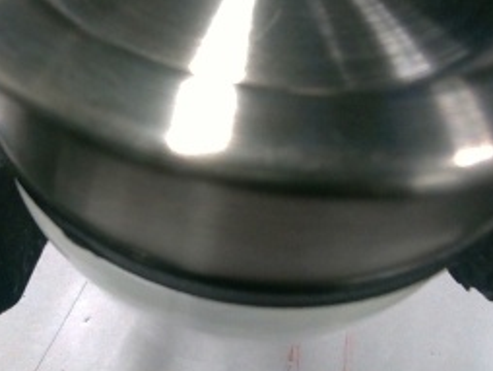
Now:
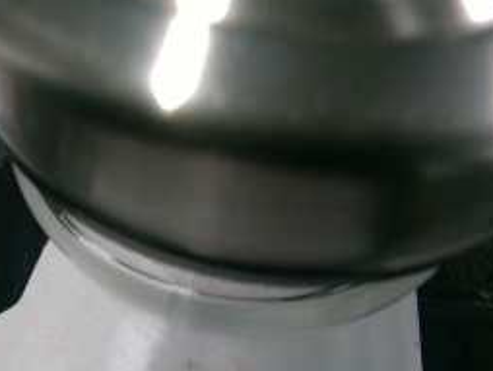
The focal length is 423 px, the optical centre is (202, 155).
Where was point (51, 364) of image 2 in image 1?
[148, 325]
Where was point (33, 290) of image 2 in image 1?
hidden
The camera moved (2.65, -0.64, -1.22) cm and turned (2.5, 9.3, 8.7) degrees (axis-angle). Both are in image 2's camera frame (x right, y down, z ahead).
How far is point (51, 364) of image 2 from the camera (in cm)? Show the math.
Match in image 1: (148, 325)
Lens distortion: small
Corrected for the turn = (148, 325) rotated by (-2.5, -9.3, -8.7) degrees = (104, 364)
Disparity in x = 104 - 51 = 53 px
Pixels from centre = 104 - 202 = -98 px
Depth = (focal length * move right - pixels from centre * move ahead) / disparity = (423 * 2.65 - (-98) * (-1.22)) / 53 = (1120.95 - 119.56) / 53 = 1001.39 / 53 = 18.9 cm
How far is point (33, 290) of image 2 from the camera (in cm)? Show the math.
Match in image 1: hidden, so can't triangulate
Estimated depth: about 19.8 cm
